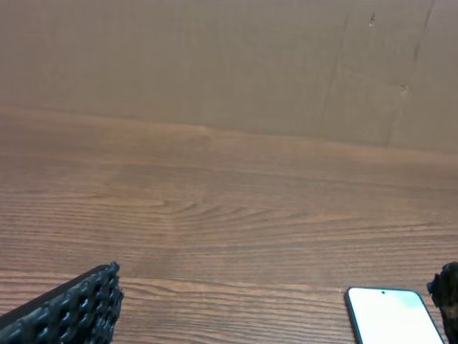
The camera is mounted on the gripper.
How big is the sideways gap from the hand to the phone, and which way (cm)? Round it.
Best guess: 11 cm right.
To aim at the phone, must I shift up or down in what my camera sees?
Shift down.
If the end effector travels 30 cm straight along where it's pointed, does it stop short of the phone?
no
